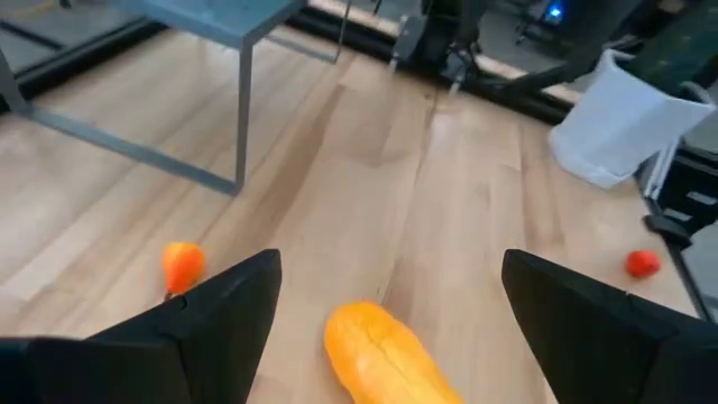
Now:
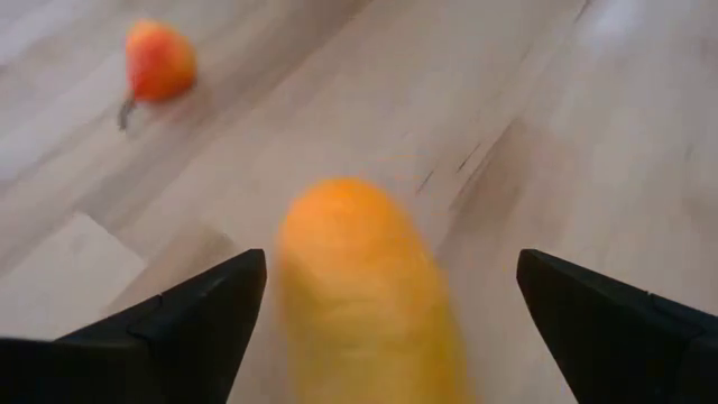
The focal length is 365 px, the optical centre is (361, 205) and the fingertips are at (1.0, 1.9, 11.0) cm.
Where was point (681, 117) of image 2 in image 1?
[477, 242]
